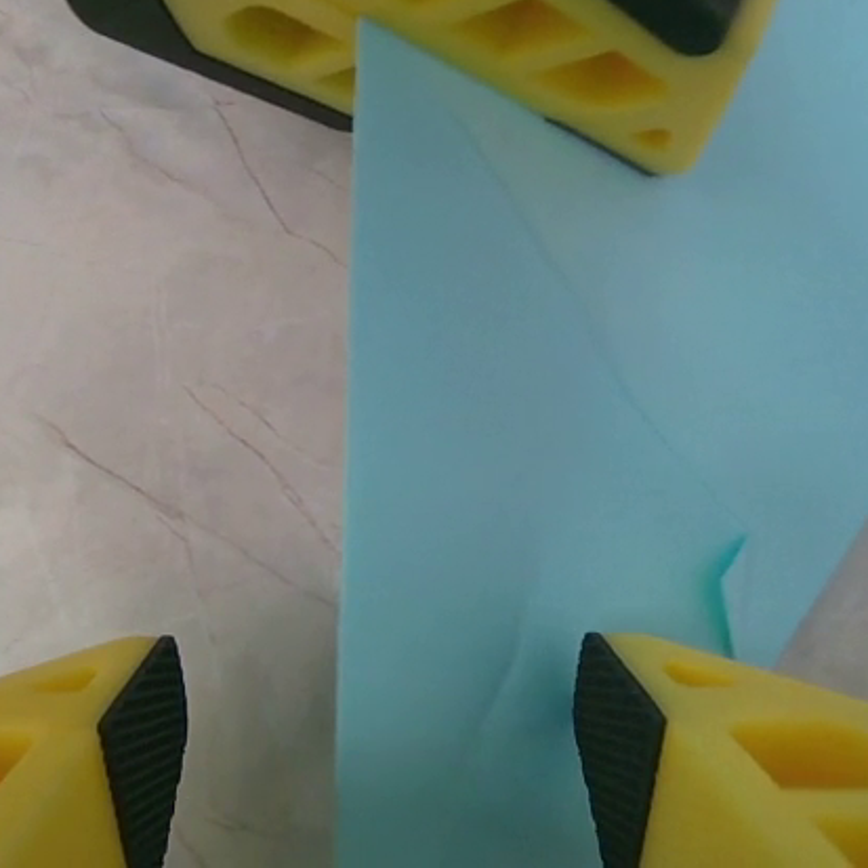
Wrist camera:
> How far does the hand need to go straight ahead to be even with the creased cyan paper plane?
3.6 cm
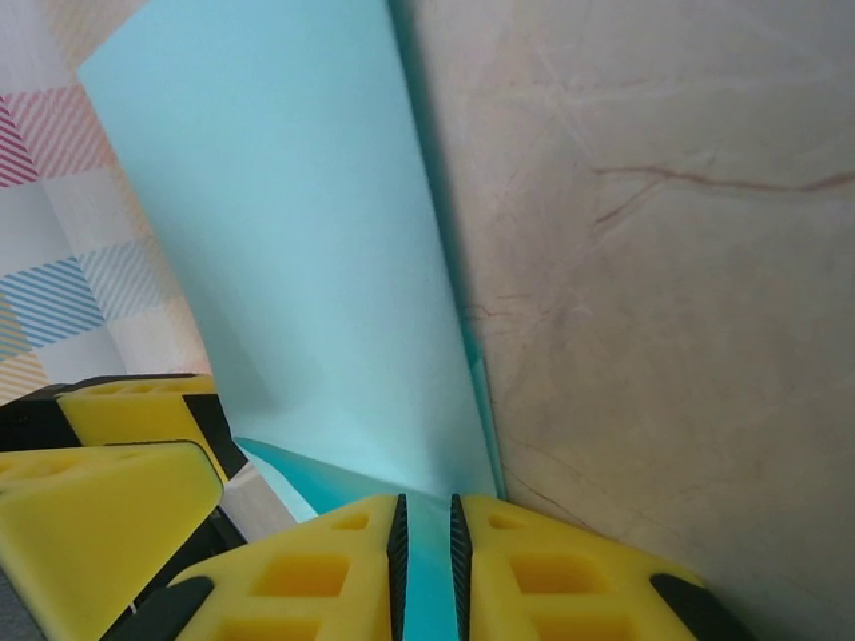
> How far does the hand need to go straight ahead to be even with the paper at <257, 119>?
2.3 cm
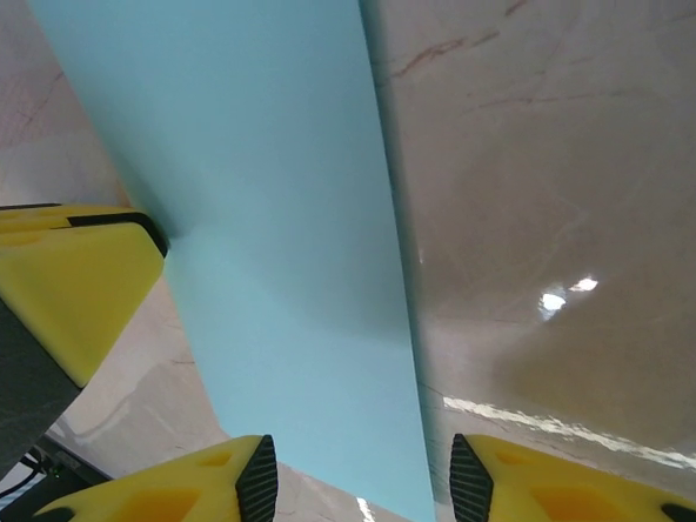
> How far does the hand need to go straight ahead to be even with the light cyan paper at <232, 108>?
3.8 cm
